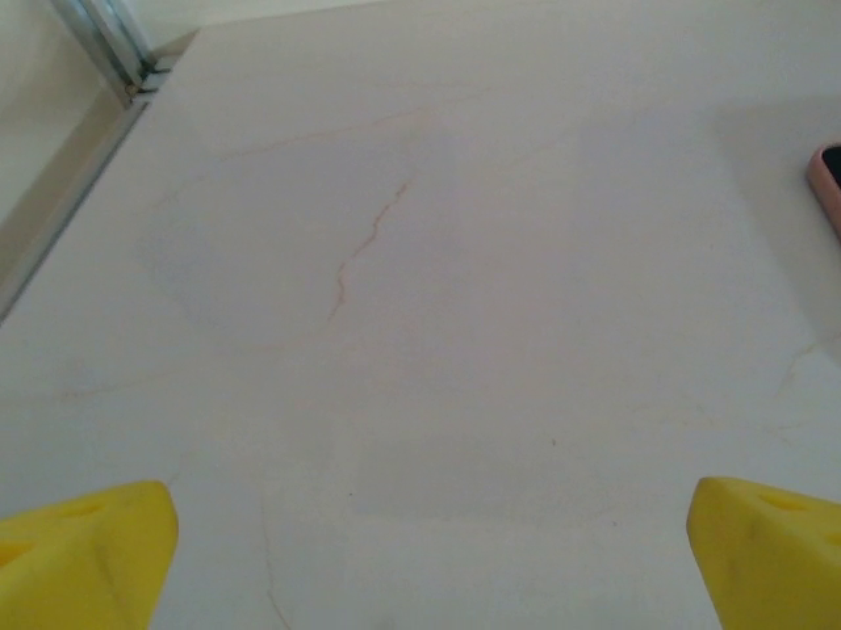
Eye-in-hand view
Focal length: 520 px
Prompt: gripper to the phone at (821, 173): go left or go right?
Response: Right.

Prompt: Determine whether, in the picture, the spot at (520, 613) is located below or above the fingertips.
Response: Below.

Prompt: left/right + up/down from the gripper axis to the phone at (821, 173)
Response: Right by 0.173 meters; up by 0.030 meters.

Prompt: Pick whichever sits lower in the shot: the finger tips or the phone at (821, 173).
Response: The finger tips.

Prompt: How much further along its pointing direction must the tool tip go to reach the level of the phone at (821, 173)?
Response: About 0.160 meters.

